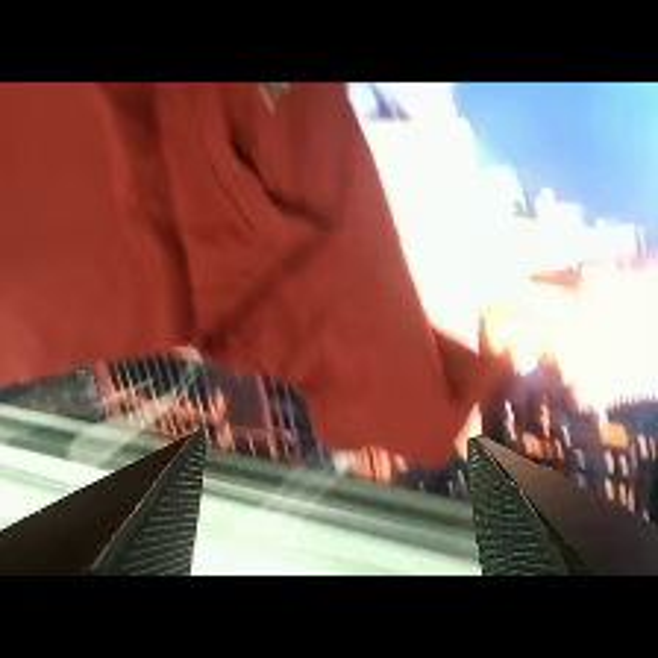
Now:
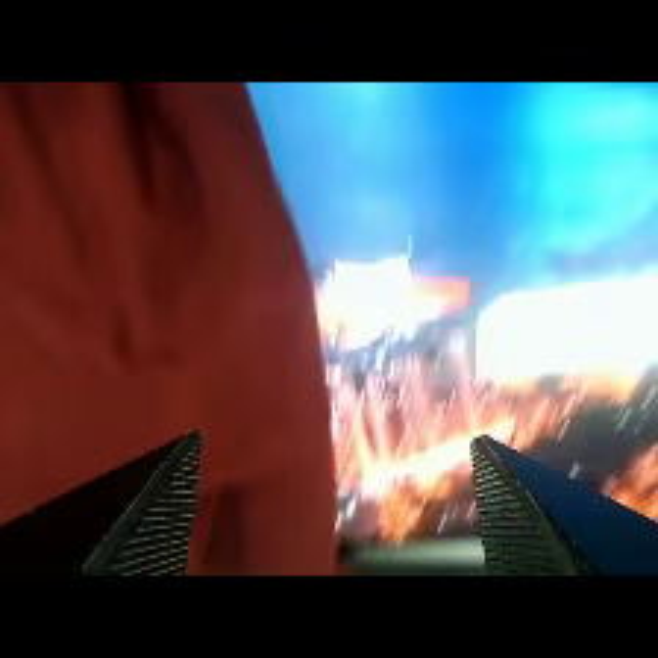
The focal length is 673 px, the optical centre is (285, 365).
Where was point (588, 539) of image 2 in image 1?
on the gripper
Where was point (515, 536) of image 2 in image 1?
on the gripper
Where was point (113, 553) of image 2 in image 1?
on the gripper
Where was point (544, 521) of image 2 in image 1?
on the gripper
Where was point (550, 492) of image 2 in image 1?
on the gripper
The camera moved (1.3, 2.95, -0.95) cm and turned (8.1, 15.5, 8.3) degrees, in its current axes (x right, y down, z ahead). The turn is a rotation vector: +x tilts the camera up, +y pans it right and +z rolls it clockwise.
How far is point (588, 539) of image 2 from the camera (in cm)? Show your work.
Match in image 1: it moves with the camera, so can't triangulate
Depth ≈ 12.0 cm
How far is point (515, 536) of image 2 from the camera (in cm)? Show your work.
Match in image 1: it moves with the camera, so can't triangulate
Depth ≈ 13.8 cm
